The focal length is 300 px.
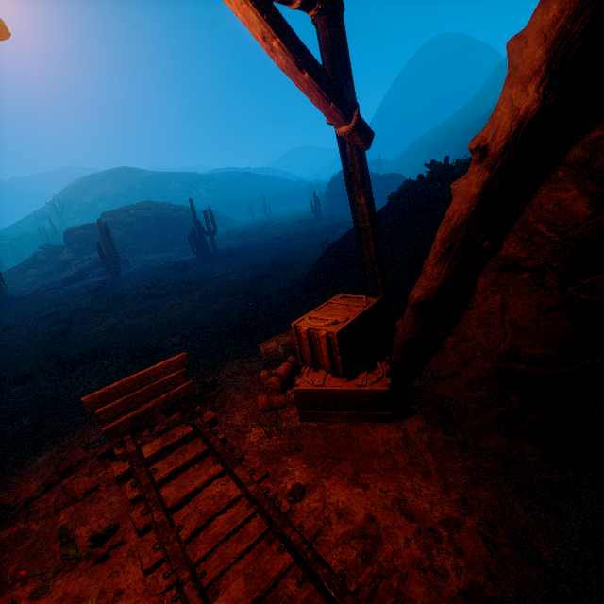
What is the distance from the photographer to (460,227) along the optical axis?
258 centimetres

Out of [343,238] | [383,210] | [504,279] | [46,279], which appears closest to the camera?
[504,279]

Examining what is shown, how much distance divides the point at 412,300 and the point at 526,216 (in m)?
1.16

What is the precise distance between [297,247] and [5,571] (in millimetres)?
16796

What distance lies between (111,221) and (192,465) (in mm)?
31891

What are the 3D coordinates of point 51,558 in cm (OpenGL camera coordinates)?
(-217, -222, -261)

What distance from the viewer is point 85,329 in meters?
9.90

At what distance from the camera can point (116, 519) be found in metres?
2.89

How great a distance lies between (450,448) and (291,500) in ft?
5.16

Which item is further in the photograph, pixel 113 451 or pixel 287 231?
pixel 287 231

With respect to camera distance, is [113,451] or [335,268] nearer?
[113,451]

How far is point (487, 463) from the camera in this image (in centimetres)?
262

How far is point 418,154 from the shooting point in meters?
65.1

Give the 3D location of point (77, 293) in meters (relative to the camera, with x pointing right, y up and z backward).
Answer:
(-11.76, 0.42, -15.84)

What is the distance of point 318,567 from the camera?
2.08 m

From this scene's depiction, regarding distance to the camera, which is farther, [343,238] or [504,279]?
[343,238]

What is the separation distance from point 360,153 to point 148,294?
12.0 m

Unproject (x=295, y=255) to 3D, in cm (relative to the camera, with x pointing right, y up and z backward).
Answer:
(-32, 243, -1573)

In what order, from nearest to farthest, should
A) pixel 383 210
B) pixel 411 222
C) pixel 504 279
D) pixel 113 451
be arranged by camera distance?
1. pixel 504 279
2. pixel 113 451
3. pixel 411 222
4. pixel 383 210

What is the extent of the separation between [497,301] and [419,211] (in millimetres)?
3573

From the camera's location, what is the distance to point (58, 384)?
6629 millimetres

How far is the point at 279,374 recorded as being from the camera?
4.00 m

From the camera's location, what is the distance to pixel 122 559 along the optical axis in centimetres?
251
